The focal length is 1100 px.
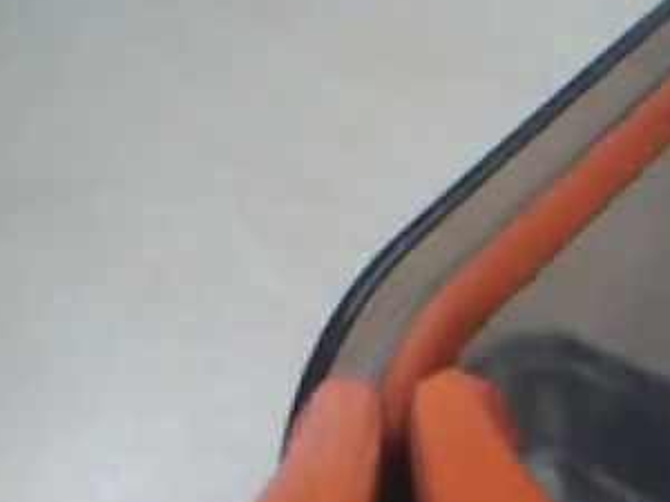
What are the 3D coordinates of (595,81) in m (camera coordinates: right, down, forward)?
(0.032, -0.021, 0.134)

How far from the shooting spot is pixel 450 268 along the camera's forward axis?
0.122m

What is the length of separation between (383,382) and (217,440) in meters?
0.423

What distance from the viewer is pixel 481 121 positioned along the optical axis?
2.147 feet

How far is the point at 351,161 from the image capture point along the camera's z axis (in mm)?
655

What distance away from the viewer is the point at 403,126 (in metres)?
0.669

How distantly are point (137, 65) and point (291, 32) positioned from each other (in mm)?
114

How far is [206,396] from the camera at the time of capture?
21.54 inches

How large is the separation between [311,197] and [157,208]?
0.314 ft

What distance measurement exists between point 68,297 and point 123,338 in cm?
5.5

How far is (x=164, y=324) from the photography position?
590 mm

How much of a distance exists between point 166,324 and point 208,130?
17.0 centimetres

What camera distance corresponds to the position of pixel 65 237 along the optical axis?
0.666m

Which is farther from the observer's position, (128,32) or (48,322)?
(128,32)

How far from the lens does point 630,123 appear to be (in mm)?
128

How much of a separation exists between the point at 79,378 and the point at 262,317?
96mm

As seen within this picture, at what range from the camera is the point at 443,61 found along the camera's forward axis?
2.323 ft

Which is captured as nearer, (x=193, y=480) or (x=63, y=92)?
(x=193, y=480)

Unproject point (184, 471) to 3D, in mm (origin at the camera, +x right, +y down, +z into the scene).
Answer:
(-68, 100, 517)

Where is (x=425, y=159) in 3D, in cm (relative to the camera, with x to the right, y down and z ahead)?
(5.3, -5.4, 64.0)
